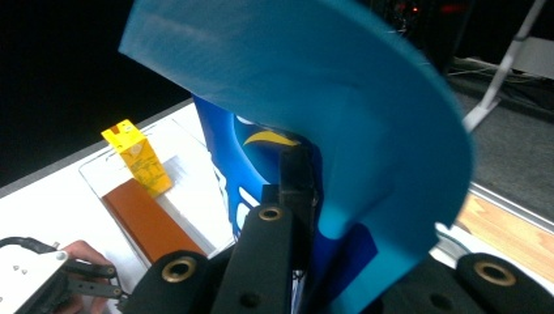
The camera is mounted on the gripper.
i need the depth for the spot at 119,66
Use a full sentence.
From the lens, the spot at 119,66 is about 124.8cm away.
Estimate depth: the spot at 65,162. Use a full sentence.
In this image, the depth of the spot at 65,162 is roughly 130.1cm.
Find the distance between the spot at 285,237 and the camera. Use a full sentence.
Along the camera's viewing axis, the spot at 285,237 is 6.5cm out.
Which is nearer to the camera, would you say: the spot at 505,110 or the spot at 139,272? Use a full sentence.
Measured from the camera, the closer of the spot at 505,110 and the spot at 139,272 is the spot at 139,272.
Tell me the distance from the viewpoint to the spot at 277,209. Use a full sentence.
The camera is separated from the spot at 277,209 by 7.4cm.
Judging from the image, how far is the spot at 65,162 from the spot at 277,209? Use a full sentence.
The segment joining the spot at 65,162 and the spot at 277,209 has a length of 156.5cm.
